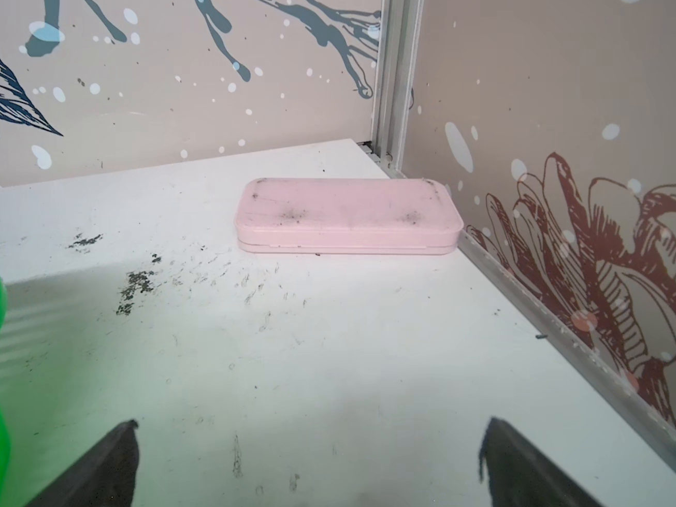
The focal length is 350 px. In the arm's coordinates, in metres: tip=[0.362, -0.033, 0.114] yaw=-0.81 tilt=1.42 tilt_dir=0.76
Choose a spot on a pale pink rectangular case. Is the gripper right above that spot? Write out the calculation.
Pale pink rectangular case: pixel (347, 218)
Spot straight below the gripper: below the image
Error right in the image ≈ 0.032 m
Error up in the image ≈ 0.211 m
Image right, in the arm's axes = (cos(yaw), sin(yaw)) = (cos(-0.81), sin(-0.81)) = (0.689, -0.724)
Image up, in the arm's axes = (-sin(yaw), cos(yaw)) = (0.724, 0.689)
Move = error right × image right + error up × image up = 0.032 × (0.689, -0.724) + 0.211 × (0.724, 0.689) = (0.175, 0.122) m
Target = tip + move = (0.362, -0.033) + (0.175, 0.122) = (0.537, 0.089) m
Distance to move = √(0.175² + 0.122²) = 0.213 m
Lined up (within 0.02 m)? 0.213 ≥ 0.02, so no
